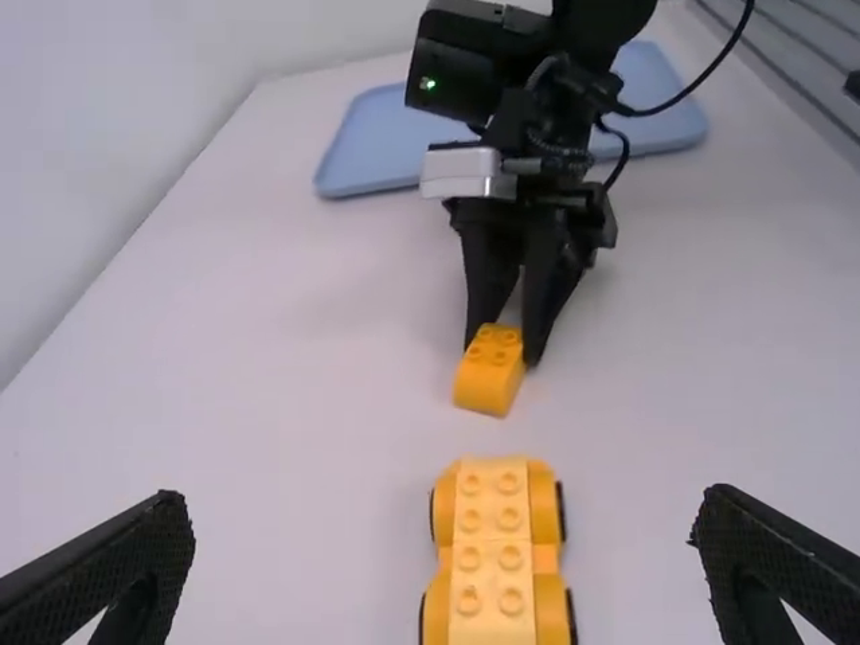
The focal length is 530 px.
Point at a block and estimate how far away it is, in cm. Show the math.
Pixel: (491, 370)
Edges: (477, 411), (505, 327)
Size in pixels = √((505 − 477)² + (411 − 327)²) = 89 px
Actual size ≈ 5.3 cm
Depth = focal length × actual size / size in pixels = 530 × 5.3 / 89 = 31.6 cm
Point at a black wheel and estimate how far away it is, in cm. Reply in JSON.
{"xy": [559, 491], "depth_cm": 23.7}
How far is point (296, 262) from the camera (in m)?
0.453
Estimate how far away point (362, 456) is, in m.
0.297
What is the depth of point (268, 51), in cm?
86.4
